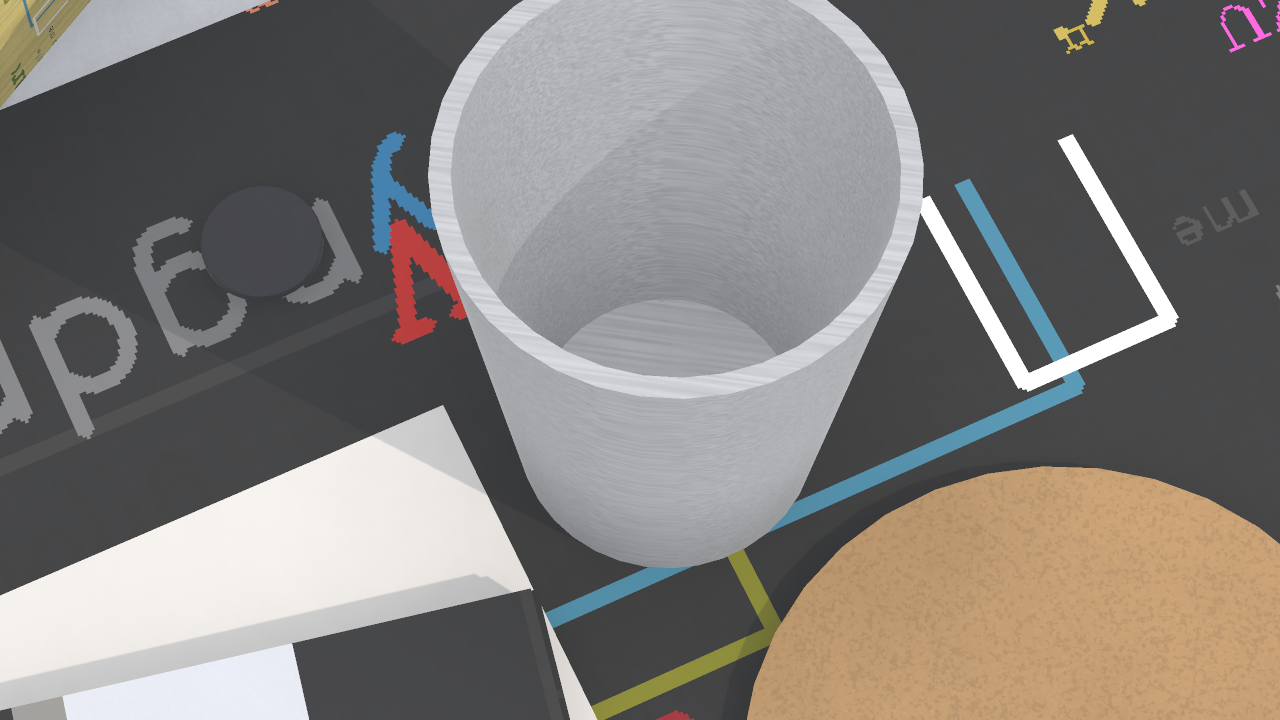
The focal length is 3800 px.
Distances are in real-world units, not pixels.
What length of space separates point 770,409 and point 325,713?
3.70 inches

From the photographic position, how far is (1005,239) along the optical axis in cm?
60.0

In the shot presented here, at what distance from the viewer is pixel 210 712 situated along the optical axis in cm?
55.8

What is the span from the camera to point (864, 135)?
1.707 ft

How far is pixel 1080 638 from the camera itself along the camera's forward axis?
1.868 feet

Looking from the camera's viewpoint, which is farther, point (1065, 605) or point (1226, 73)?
point (1226, 73)

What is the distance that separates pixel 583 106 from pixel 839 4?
90 millimetres

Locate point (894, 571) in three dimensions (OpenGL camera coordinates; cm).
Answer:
(3.8, -3.2, -57.3)

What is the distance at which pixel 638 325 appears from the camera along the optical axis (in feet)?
1.933

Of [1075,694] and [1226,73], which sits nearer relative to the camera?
[1075,694]

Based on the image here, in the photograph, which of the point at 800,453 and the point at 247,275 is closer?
the point at 800,453

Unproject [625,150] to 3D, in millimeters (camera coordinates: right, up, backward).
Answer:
(-2, 30, -553)

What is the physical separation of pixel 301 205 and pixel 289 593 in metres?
0.064

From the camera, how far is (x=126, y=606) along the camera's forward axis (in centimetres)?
57.5

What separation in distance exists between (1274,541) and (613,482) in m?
0.108

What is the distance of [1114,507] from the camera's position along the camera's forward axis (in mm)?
578

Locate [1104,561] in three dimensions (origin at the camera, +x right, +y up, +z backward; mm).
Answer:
(70, -30, -574)

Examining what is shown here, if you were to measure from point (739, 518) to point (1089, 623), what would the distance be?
57 millimetres

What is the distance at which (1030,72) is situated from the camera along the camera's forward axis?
61.2cm

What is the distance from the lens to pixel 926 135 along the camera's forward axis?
1.992 ft

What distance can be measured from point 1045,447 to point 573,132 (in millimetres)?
96
